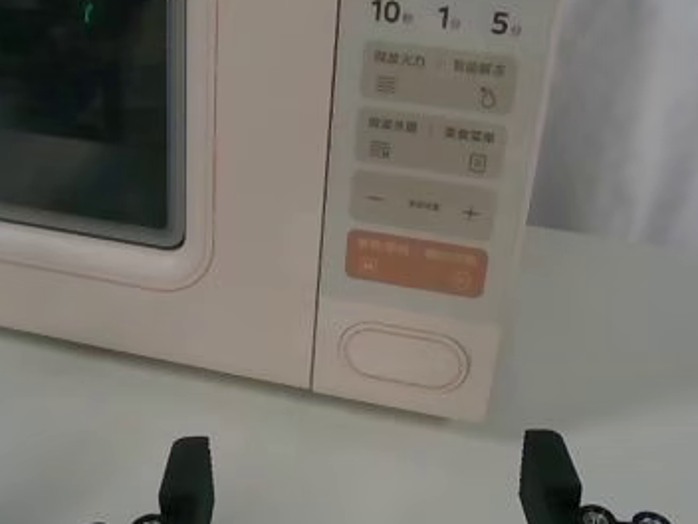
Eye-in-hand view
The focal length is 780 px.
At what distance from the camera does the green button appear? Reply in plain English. This image doesn't seem to have a green button in it.
How far is the wide cream pill-shaped button from where the picture was taken? Reply in plain English. The photo places the wide cream pill-shaped button at a depth of 35.2 centimeters.
